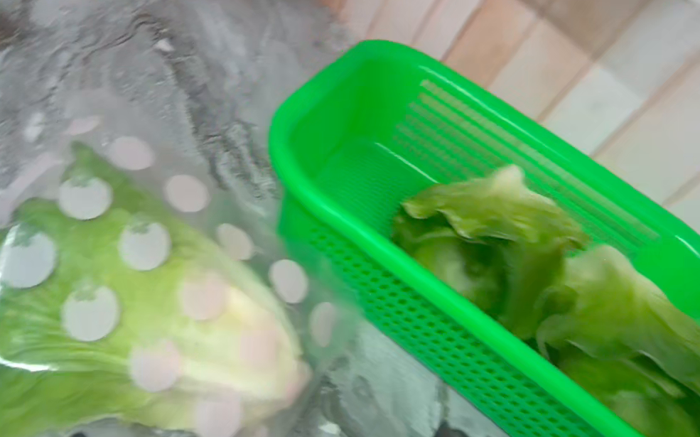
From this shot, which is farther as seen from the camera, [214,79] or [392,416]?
[214,79]

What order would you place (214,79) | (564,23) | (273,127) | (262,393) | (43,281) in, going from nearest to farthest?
1. (43,281)
2. (262,393)
3. (273,127)
4. (214,79)
5. (564,23)

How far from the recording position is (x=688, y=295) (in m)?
0.48

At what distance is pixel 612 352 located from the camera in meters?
0.34

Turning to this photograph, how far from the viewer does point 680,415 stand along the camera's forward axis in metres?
0.33

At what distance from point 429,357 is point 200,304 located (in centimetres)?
19.7

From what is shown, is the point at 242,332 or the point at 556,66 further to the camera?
the point at 556,66

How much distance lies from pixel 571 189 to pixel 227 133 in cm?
33.4

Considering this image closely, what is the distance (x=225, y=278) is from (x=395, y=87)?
0.999ft

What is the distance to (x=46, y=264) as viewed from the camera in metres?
0.21

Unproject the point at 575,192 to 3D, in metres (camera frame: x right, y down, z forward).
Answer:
(0.208, -0.026, 0.496)

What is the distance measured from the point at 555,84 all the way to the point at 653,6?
0.11 metres

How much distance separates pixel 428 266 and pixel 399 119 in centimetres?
19.7

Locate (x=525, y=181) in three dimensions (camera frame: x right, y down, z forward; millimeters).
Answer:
(167, -36, 506)

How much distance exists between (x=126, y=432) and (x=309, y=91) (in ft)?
0.83

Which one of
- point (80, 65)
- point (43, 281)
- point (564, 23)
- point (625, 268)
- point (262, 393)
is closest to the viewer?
point (43, 281)

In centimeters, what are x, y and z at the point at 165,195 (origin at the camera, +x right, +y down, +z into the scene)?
(-10.4, -1.2, 25.3)

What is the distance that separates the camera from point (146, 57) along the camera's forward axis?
0.46 metres

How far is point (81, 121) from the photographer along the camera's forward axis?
0.37 metres

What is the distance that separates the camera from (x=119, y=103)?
406 millimetres

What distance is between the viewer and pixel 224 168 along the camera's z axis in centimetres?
41.5

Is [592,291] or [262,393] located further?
[592,291]

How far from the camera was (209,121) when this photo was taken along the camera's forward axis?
0.45 metres
